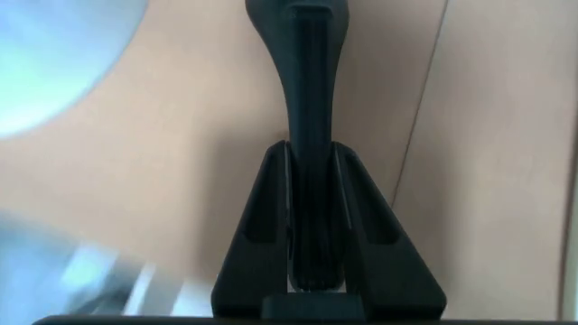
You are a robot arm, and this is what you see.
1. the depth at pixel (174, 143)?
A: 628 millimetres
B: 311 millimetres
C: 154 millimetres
C
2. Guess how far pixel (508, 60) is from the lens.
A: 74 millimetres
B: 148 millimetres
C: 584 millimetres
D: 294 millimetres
B
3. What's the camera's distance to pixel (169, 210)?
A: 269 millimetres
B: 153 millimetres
B
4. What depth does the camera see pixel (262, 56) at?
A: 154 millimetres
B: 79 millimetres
A
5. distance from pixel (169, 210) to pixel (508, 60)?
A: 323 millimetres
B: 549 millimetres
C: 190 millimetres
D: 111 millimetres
C
